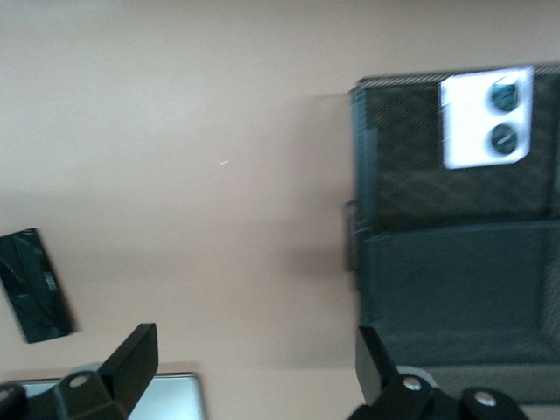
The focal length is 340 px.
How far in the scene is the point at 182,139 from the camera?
0.424 m

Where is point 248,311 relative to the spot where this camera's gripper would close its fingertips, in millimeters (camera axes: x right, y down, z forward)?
(-36, 78, 301)

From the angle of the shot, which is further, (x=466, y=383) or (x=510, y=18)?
(x=466, y=383)

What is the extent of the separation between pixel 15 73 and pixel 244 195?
323 mm

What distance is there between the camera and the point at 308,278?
451 millimetres

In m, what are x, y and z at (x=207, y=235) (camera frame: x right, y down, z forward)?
(-0.098, 0.032, 0.447)

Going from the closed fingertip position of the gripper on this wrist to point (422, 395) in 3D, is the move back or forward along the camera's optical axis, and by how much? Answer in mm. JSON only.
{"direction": "back", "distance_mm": 65}

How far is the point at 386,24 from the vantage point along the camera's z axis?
0.386 m

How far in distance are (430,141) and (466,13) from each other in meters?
0.145

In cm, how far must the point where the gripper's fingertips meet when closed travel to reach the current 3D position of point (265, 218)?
27.9

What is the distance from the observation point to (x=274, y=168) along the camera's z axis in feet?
1.394

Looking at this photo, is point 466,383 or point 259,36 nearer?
point 259,36

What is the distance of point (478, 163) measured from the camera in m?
0.327

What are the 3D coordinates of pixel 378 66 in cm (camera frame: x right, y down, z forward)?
(11.3, -16.9, 39.5)

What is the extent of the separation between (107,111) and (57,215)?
0.158 m

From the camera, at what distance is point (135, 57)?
408 mm

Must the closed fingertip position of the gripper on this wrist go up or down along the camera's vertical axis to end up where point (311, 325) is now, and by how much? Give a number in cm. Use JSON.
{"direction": "down", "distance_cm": 9.7}

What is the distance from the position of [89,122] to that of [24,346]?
349mm

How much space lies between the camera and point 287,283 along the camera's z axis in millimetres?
454

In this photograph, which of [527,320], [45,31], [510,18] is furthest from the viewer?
[527,320]

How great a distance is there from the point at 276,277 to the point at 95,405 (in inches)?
14.29

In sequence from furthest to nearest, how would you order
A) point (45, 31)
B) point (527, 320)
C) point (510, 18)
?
point (527, 320), point (45, 31), point (510, 18)

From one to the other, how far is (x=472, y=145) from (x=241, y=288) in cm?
32.1

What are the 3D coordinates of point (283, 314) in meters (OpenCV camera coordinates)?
(0.001, 0.141, 0.462)

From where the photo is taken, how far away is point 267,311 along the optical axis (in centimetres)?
46.3

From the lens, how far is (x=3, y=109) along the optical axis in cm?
42.9

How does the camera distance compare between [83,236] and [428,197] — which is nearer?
[428,197]
